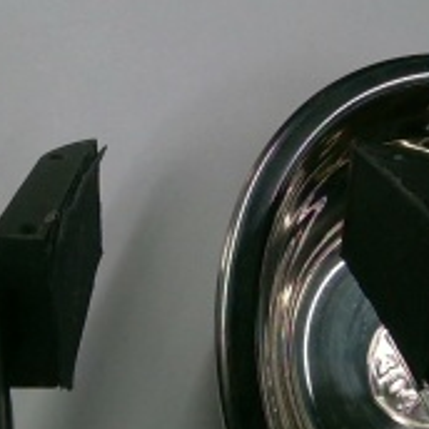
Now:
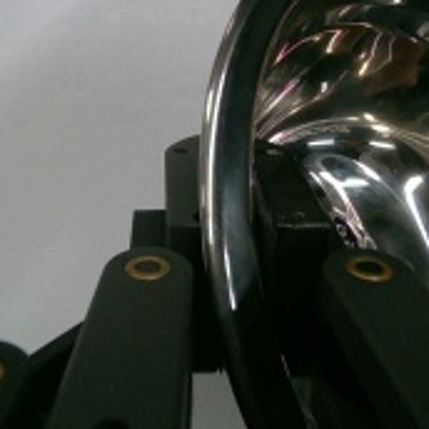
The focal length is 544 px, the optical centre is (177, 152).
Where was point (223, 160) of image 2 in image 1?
moved
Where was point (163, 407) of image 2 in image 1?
on the gripper
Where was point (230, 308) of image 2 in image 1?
moved
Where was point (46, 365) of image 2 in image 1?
on the gripper
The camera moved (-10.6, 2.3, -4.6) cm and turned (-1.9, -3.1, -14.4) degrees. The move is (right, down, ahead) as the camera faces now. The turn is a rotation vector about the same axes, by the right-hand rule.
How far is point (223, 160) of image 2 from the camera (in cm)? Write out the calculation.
Same point in image 1: it moved, so can't triangulate
Estimated depth: about 8.1 cm
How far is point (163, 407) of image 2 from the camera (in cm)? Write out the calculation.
Same point in image 1: it moves with the camera, so can't triangulate
Estimated depth: about 5.1 cm
